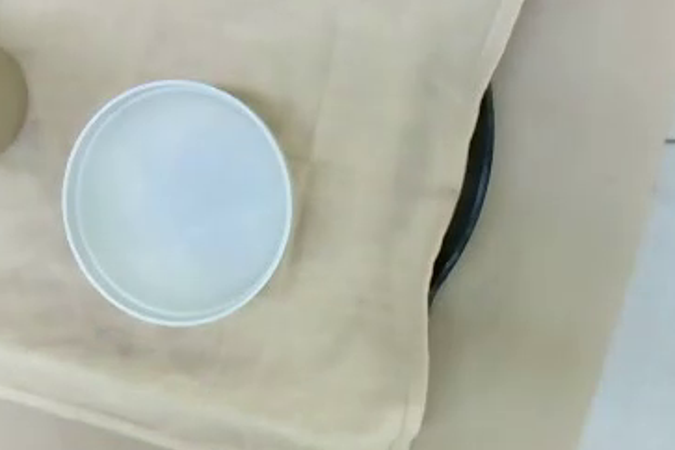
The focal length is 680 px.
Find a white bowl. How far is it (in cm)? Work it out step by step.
Position in the image: (181, 203)
Edges: (177, 80), (177, 326)
Size in the image = 326 − 80 = 246 px
Physical size ≈ 12.4 cm
Depth = focal length × physical size / size in the image = 680 × 12.4 / 246 = 34.3 cm
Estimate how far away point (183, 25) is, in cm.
32.7
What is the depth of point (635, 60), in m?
0.324
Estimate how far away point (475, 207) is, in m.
0.313
